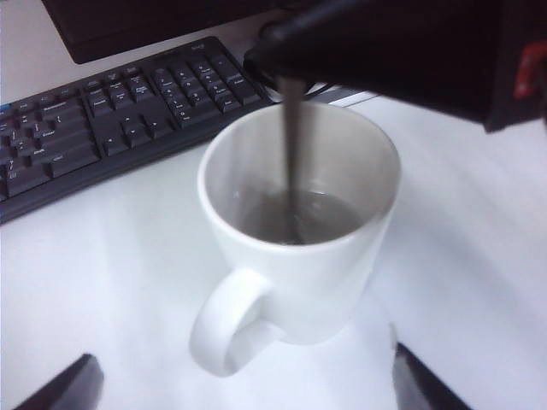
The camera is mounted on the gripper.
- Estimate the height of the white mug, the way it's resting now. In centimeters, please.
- Around 12.3 cm.
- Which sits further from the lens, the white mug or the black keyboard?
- The black keyboard.
